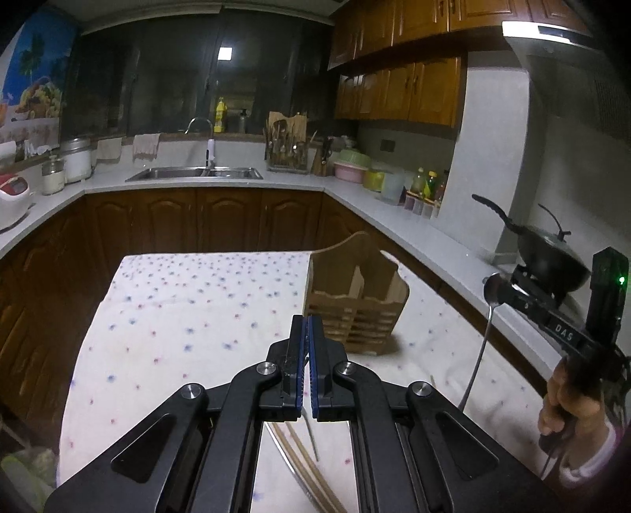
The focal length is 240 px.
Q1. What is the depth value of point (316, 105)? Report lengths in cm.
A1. 172.7 centimeters

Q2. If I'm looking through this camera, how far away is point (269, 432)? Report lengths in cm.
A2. 23.9 centimeters

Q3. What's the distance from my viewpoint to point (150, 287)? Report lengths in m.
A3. 0.432 meters

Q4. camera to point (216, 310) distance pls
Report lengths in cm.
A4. 41.8 centimeters

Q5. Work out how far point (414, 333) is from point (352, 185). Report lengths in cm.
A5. 129.5 centimeters

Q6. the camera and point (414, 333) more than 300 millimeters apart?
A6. yep

